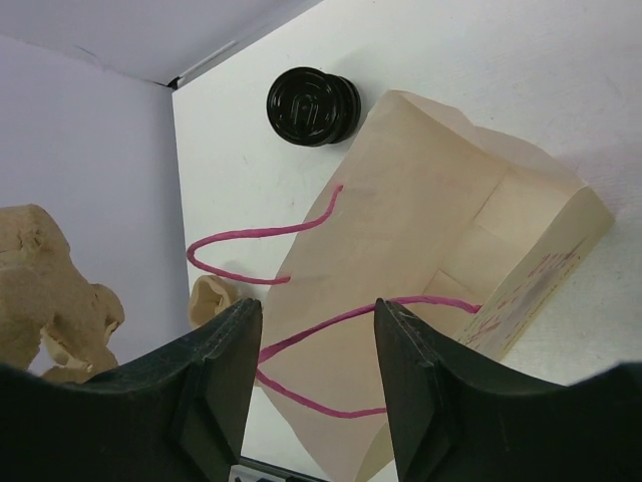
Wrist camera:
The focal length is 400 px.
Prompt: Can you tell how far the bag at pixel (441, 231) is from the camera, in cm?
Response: About 40.7 cm

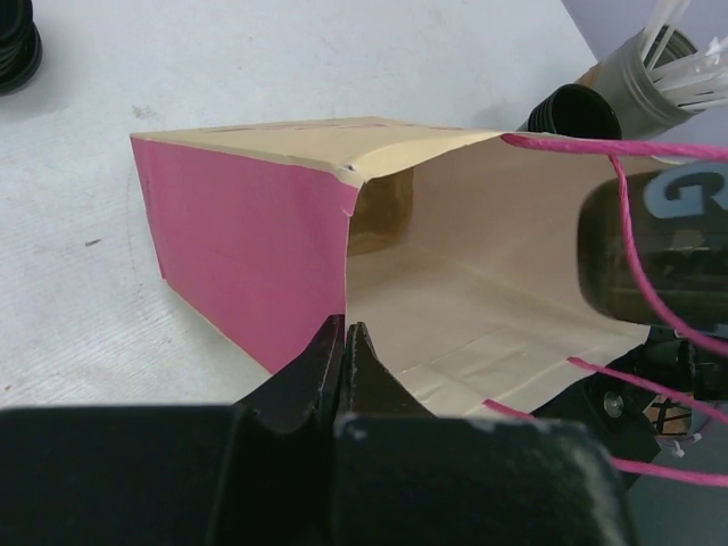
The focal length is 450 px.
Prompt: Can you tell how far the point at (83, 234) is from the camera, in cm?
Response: About 36.4 cm

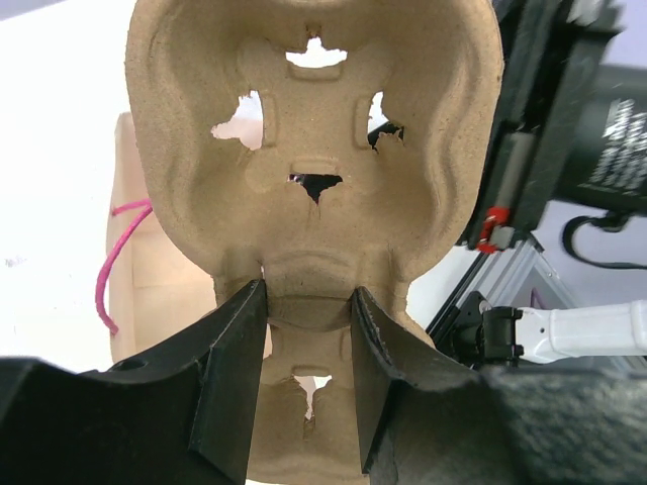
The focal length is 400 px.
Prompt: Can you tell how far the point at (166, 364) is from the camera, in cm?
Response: About 7.4 cm

